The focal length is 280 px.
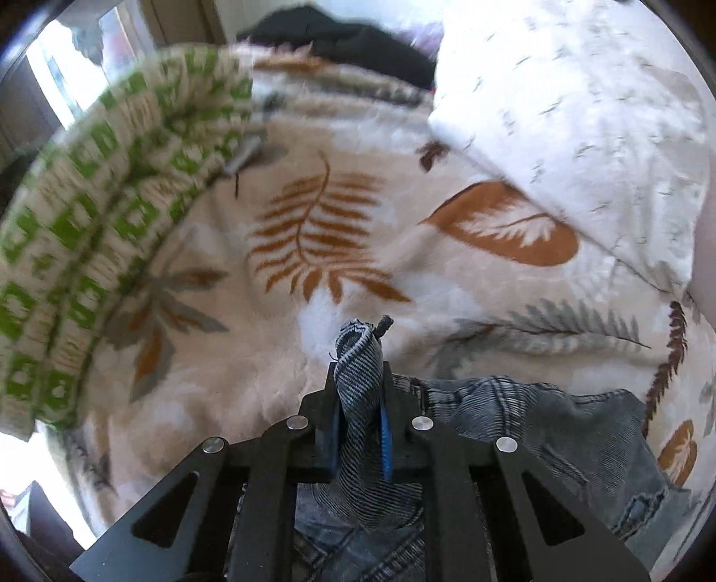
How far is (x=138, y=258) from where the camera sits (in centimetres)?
20.8

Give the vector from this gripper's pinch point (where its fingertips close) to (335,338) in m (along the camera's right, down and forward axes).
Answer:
(-0.015, -0.009, 0.053)

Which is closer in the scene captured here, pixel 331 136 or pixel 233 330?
pixel 233 330

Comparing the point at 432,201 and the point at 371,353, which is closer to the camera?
the point at 371,353

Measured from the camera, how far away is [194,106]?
19.2 cm

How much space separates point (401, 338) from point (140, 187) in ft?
0.92

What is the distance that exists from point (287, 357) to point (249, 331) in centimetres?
3.9

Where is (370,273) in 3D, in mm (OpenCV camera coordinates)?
(11, -19, 217)

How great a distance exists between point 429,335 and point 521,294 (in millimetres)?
100

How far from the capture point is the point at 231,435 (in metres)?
0.16

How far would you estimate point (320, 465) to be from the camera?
0.216 feet

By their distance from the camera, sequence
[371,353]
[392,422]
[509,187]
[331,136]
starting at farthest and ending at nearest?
[331,136] > [509,187] > [371,353] > [392,422]

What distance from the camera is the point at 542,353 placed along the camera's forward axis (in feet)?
0.62

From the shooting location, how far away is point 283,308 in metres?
0.20

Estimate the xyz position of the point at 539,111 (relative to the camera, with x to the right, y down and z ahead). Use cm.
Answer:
(17.6, -17.9, 17.2)

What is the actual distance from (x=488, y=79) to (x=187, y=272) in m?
0.36

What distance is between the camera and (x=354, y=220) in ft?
0.81

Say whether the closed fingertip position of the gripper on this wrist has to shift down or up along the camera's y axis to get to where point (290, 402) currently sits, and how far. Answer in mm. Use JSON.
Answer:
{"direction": "down", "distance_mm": 34}

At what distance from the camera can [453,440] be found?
0.07m

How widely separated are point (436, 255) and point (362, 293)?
7.6 centimetres

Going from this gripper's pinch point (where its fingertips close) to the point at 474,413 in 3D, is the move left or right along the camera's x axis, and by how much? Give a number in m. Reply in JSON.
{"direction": "right", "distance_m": 0.063}

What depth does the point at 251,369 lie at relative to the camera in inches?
7.22

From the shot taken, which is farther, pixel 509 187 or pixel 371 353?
pixel 509 187

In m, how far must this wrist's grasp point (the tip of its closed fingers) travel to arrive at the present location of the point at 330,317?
0.07

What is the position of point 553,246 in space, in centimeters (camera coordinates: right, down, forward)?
(20.9, -5.4, 23.3)

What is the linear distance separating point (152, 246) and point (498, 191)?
14.42 inches

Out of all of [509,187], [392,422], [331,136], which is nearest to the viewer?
[392,422]
